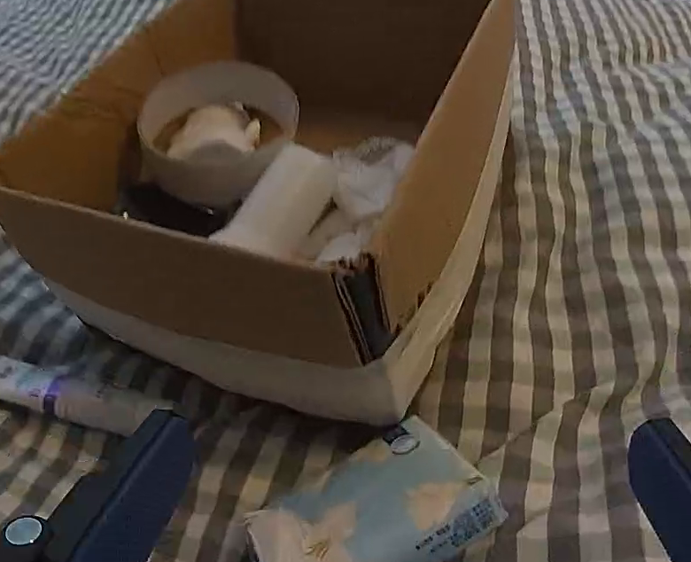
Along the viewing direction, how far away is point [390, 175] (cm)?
It's roughly 24.8 cm from the lens.
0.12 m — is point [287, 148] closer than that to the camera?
nope
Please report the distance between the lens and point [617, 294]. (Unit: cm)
Maybe 22.8 cm.
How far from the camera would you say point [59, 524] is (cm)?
It's roughly 7.0 cm from the lens.
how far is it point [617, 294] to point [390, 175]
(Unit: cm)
Roughly 11.9 cm.
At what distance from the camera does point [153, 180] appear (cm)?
That's 27.1 cm.
